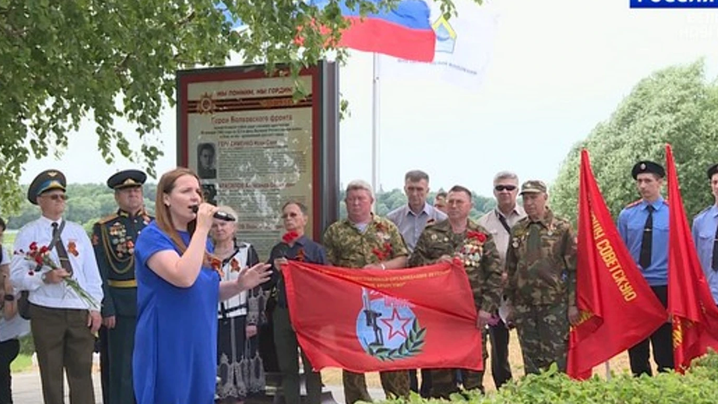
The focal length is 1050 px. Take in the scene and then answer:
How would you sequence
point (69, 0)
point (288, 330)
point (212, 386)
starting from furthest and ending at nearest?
point (288, 330)
point (69, 0)
point (212, 386)

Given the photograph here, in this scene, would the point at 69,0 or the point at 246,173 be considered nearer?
the point at 69,0

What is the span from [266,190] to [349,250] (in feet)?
3.17

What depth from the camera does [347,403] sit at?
9.17 metres

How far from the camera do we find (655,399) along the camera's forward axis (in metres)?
5.25

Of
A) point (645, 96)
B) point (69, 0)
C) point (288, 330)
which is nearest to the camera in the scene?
point (69, 0)

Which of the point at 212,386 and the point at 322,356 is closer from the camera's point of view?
the point at 212,386

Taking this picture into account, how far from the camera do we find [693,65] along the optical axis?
136ft

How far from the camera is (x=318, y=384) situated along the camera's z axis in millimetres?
8803

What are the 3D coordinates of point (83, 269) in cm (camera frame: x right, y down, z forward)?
(-216, 52, 818)

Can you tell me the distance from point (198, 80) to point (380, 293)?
2597 millimetres

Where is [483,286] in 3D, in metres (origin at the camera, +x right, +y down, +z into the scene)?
(1.02, 0.70, 8.70)

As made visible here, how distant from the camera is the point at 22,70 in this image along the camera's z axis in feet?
29.7

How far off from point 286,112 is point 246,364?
2.13 m

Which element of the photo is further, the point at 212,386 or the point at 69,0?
the point at 69,0

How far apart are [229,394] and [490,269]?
2354 mm

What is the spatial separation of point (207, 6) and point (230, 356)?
4311mm

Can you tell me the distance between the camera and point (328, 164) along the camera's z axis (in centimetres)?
878

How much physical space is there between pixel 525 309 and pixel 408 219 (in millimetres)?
1583

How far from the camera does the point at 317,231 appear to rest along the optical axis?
8810 millimetres

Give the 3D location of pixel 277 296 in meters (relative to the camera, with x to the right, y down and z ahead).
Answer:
(-0.67, 0.77, 8.59)

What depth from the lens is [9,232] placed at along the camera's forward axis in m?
9.70

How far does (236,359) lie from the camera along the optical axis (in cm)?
838
